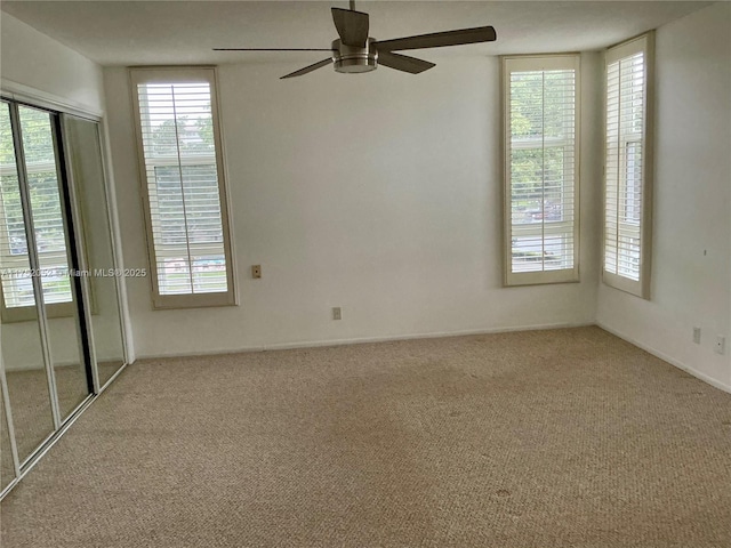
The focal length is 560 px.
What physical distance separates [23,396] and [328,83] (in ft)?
10.4

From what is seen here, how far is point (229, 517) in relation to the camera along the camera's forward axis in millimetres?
2523

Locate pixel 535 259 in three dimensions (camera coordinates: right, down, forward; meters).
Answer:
(1.53, -0.13, 5.07)

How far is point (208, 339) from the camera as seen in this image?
16.1 ft

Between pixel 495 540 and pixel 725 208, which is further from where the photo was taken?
pixel 725 208

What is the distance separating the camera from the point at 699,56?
366 centimetres

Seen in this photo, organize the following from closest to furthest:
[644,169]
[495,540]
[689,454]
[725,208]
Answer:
[495,540] < [689,454] < [725,208] < [644,169]

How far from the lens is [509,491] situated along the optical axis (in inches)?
104

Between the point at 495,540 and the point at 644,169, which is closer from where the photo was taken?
the point at 495,540

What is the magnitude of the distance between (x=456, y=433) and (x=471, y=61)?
10.3 feet

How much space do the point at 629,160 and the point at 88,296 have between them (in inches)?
167

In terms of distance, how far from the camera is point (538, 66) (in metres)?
4.78

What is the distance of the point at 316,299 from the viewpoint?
4.96 meters

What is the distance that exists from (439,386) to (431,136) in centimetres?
217

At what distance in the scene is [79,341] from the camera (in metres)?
3.88

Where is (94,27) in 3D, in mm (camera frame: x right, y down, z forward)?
(-1613, -1463, 3348)

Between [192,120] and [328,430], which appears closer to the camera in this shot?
[328,430]

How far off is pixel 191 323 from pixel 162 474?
2087 mm

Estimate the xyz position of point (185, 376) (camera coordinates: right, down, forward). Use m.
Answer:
(-1.41, 0.80, 4.41)

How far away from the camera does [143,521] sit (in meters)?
2.52

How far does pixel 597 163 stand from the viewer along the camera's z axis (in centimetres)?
497

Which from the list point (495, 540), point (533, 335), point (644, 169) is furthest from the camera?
point (533, 335)

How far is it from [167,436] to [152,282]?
5.76 ft
